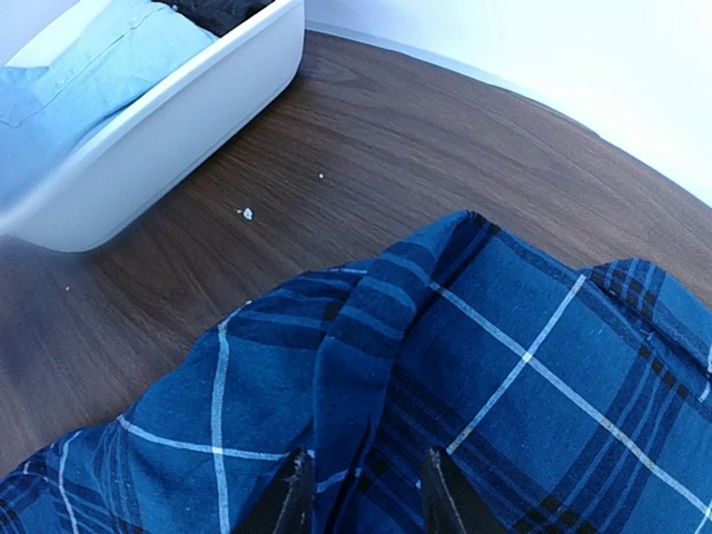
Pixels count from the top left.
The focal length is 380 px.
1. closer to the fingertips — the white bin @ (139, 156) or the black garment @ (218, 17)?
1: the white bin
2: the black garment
1
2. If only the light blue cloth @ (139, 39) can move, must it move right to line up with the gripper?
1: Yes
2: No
1
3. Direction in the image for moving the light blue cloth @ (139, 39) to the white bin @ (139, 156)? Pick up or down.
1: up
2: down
2
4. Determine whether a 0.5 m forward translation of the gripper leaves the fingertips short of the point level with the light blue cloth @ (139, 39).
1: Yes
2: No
2
